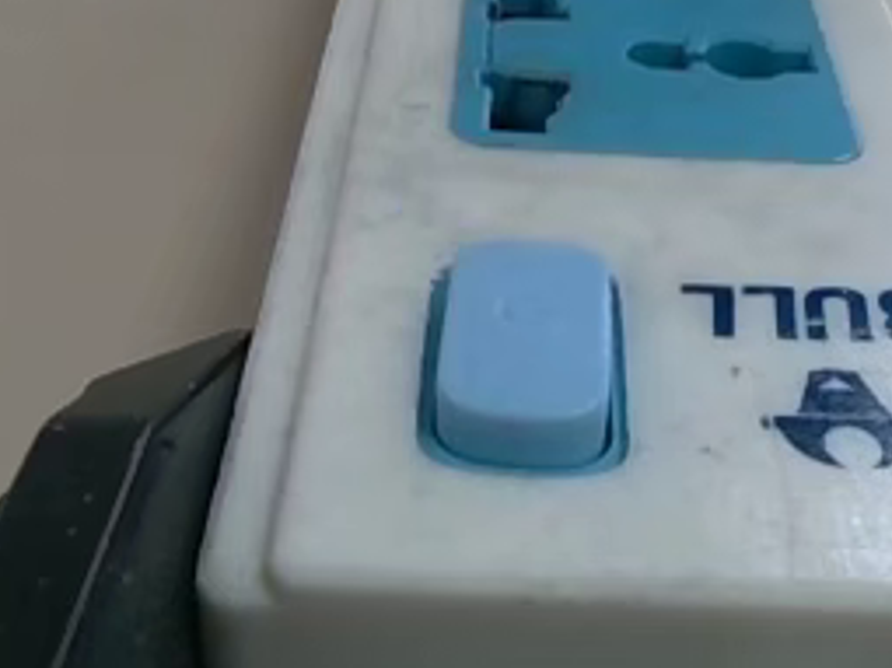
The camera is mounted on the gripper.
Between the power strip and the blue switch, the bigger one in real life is the power strip.
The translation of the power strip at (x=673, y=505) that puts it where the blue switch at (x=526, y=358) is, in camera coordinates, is 1 cm left, 1 cm up and 0 cm forward.
